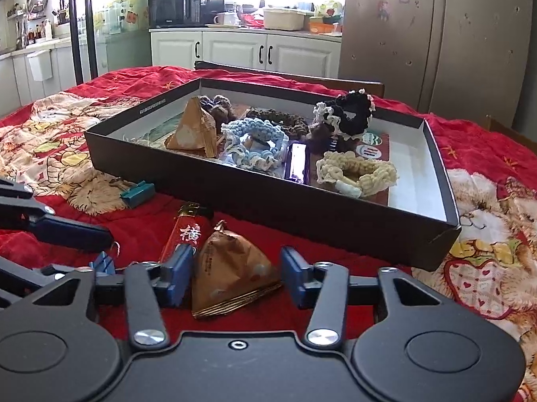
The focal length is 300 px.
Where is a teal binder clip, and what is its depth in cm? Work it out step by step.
Position in the image: (138, 194)
Edge pixels: (124, 202), (154, 185)
Size in pixels = √((154 - 124)² + (202 - 185)²) = 34 px
Real size ≈ 2.8 cm
Distance = focal length × real size / size in pixels = 300 × 2.8 / 34 = 24.7 cm
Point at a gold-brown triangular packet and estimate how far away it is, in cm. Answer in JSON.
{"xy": [235, 271], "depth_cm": 14.1}
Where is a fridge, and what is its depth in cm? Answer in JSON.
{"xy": [438, 29], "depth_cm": 90.9}
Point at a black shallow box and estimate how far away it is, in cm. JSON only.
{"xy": [319, 215], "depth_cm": 18.4}
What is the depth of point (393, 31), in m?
1.013
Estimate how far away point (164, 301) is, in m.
0.086
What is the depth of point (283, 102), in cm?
37.8
